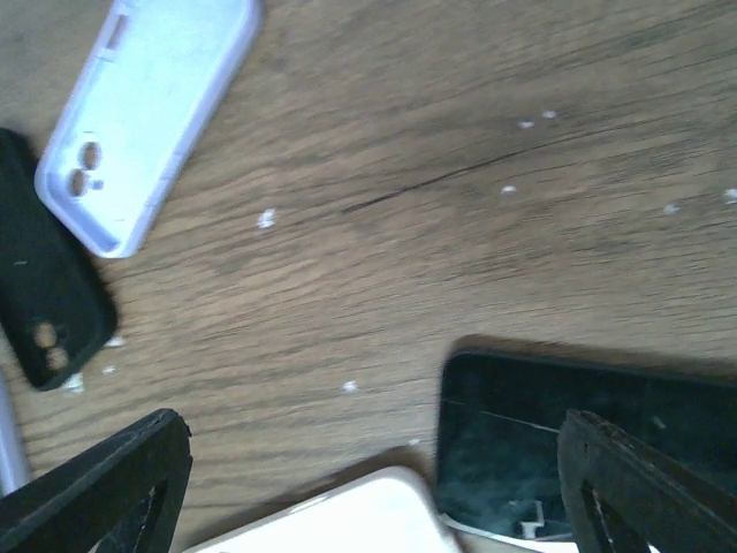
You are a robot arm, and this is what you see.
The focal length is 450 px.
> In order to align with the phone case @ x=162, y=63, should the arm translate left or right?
left
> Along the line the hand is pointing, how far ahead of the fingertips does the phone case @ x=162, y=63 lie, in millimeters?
176 millimeters
